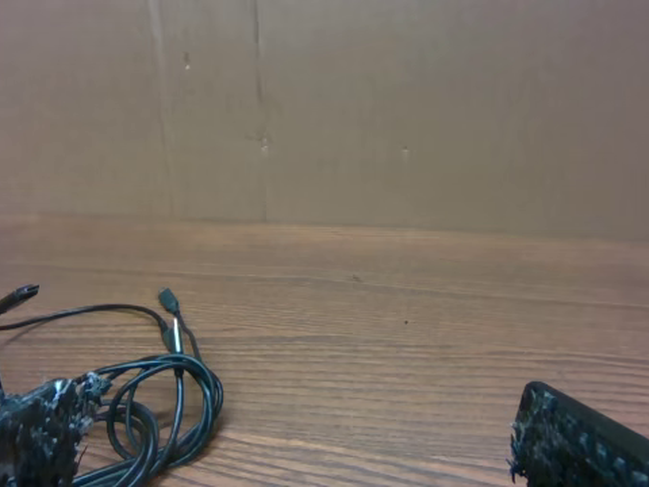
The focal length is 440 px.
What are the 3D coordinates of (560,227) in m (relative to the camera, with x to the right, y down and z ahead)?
(0.312, -0.021, 0.593)

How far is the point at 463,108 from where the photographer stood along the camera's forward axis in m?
0.549

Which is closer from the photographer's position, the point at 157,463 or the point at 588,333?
the point at 157,463

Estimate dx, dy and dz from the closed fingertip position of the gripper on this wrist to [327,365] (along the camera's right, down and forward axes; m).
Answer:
(0.007, 0.068, 0.275)

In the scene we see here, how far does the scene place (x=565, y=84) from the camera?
52.3 cm

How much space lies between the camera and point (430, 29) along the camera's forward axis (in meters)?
0.518

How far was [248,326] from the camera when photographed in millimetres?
419

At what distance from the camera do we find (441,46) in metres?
0.524

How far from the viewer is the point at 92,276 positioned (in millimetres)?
510

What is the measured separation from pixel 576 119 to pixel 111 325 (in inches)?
22.56

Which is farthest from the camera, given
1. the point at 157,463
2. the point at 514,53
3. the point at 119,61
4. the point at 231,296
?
the point at 119,61

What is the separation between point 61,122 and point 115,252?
9.03 inches

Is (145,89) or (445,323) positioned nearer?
(445,323)

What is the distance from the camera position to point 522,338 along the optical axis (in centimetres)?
39.9

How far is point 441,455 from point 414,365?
85mm

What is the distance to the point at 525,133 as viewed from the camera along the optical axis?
21.67 inches

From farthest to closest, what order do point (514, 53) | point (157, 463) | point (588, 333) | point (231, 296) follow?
point (514, 53), point (231, 296), point (588, 333), point (157, 463)

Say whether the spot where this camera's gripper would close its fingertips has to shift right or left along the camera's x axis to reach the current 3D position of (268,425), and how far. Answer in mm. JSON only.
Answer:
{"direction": "left", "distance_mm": 36}

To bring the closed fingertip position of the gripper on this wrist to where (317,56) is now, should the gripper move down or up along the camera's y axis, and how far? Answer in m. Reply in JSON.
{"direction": "up", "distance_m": 0.269}

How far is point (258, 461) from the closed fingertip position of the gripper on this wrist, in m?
0.224

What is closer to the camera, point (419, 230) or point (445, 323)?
point (445, 323)

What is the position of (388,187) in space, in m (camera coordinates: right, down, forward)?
(0.087, -0.076, 0.603)

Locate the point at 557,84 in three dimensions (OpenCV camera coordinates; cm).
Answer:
(27.4, -18.7, 52.4)

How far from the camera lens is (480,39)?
0.515 meters

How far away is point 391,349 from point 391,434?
90mm

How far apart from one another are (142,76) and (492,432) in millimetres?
583

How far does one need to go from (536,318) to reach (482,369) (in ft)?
0.333
